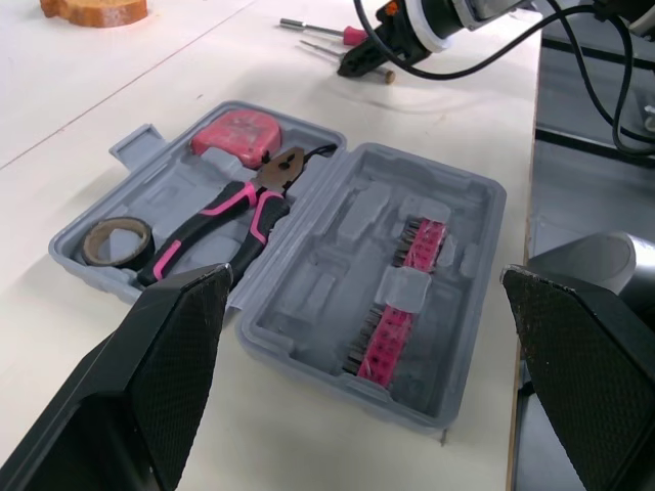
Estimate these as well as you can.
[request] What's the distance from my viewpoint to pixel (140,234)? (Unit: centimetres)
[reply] 25.4 centimetres
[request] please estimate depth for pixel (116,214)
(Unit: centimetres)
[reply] 26.5 centimetres
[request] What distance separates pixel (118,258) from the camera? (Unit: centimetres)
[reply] 24.1 centimetres
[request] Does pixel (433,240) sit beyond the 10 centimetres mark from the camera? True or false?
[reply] true
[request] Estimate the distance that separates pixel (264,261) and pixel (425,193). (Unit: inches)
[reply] 5.4 inches
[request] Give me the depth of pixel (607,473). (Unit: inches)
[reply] 2.6 inches
